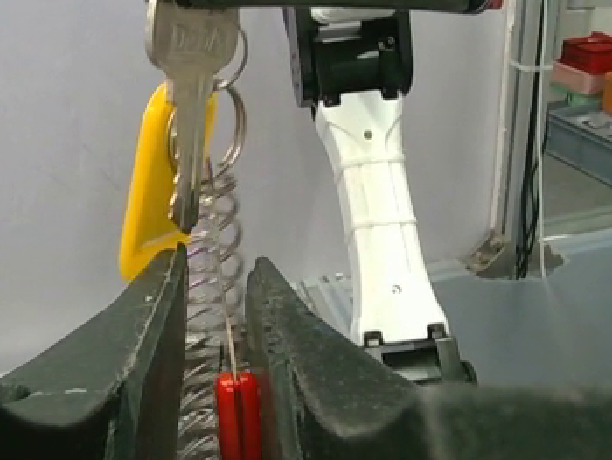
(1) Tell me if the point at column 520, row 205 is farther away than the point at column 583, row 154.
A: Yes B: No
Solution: B
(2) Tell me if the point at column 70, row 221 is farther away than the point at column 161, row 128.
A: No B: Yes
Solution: B
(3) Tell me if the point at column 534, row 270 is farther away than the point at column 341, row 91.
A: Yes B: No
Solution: A
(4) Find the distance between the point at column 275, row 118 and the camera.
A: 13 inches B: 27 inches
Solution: B
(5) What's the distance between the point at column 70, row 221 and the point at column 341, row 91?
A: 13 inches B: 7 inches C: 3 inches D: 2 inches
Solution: A
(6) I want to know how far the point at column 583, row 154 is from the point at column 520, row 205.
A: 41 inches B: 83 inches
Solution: B
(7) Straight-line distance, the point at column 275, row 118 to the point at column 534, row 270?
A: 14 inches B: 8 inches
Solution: A
